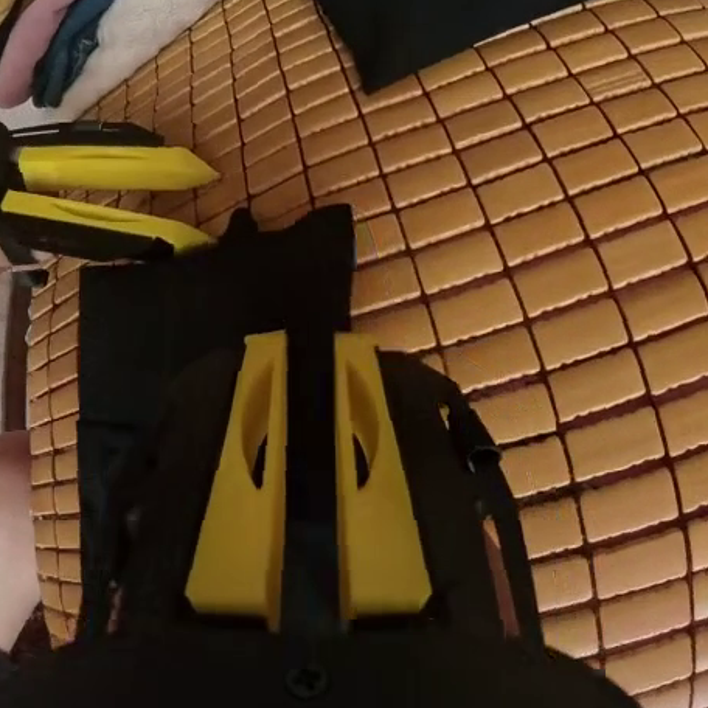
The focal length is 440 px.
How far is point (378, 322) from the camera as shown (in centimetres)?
19.8

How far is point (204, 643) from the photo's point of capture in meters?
0.047

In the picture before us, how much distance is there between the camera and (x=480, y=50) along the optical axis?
20.6 cm

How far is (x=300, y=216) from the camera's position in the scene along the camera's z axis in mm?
219

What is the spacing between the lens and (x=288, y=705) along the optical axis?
0.042 m

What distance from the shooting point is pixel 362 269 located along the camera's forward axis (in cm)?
20.4
